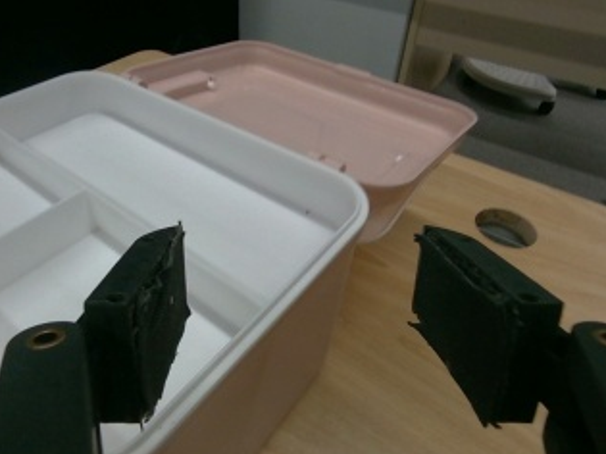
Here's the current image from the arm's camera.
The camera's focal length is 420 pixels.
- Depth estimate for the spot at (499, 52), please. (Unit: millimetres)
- 1314 mm
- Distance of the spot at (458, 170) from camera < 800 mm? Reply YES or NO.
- YES
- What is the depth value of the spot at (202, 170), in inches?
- 9.0 in
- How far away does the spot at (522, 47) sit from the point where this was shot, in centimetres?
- 127.3 cm
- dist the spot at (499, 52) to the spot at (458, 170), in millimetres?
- 1092 mm
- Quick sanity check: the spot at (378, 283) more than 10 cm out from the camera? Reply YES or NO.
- YES
